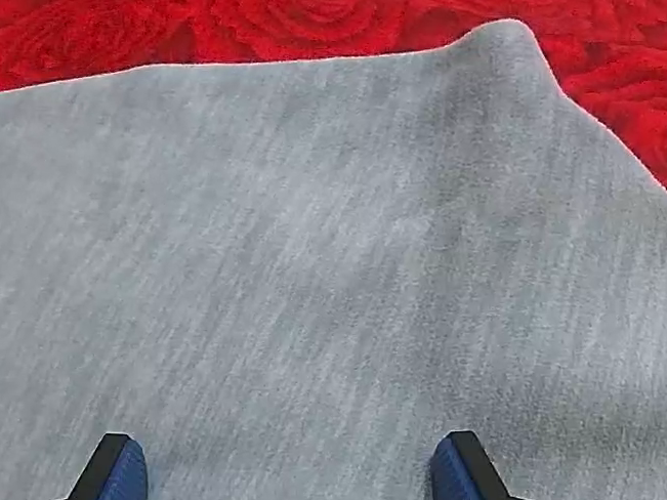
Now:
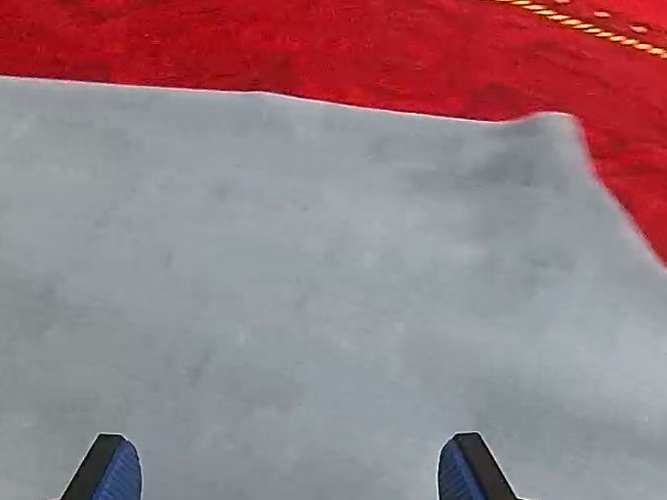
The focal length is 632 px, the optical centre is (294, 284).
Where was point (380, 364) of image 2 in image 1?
[319, 384]
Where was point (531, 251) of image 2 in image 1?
[500, 200]
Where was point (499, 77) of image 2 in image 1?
[438, 2]
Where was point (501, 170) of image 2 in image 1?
[445, 102]
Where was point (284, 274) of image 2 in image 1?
[186, 285]
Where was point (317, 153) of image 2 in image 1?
[215, 127]
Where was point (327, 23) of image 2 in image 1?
out of view
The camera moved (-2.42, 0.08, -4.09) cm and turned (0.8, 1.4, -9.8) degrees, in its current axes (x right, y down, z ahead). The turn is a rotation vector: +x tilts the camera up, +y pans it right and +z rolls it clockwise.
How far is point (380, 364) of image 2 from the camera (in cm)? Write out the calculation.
Match in image 1: (319, 384)
Lens distortion: small
With the camera's turn undone = (319, 384) rotated by (-0.8, -1.4, 9.8) degrees = (285, 394)
Shift in x = 285 - 380 = -95 px
Pixels from centre = 285 - 294 = -9 px
Depth = (focal length * move right - pixels from centre * move ahead) / shift = (632 * (-2.42) - (-9) * (-4.09)) / (-95) = (-1529.44 - 36.81) / (-95) = -1566.25 / (-95) = 16.5 cm
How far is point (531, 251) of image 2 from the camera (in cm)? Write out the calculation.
Match in image 1: (500, 200)
Lens distortion: too large to triangulate
Depth: about 16.8 cm
